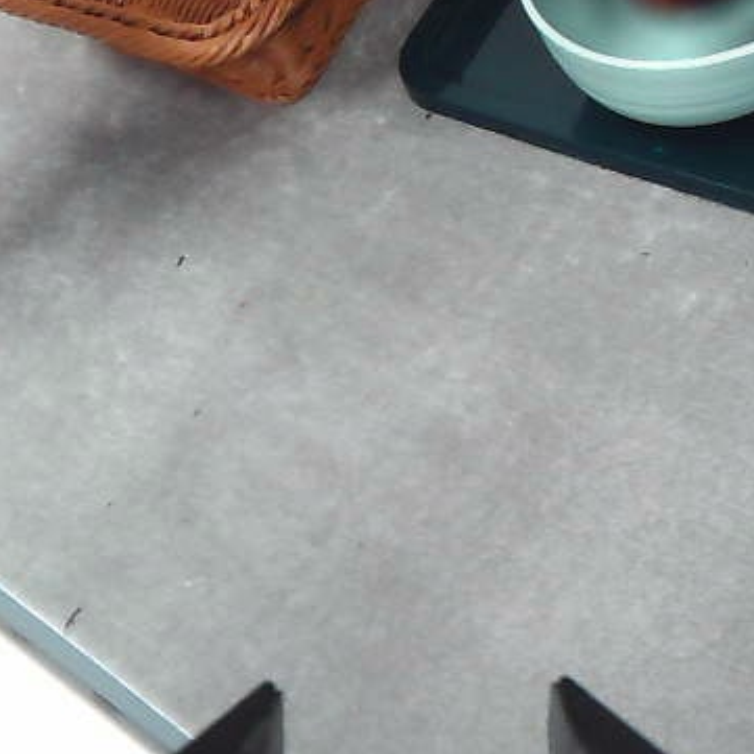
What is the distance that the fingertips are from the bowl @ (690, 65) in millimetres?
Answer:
234 mm
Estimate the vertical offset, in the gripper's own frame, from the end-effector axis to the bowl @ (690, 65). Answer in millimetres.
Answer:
up: 87 mm
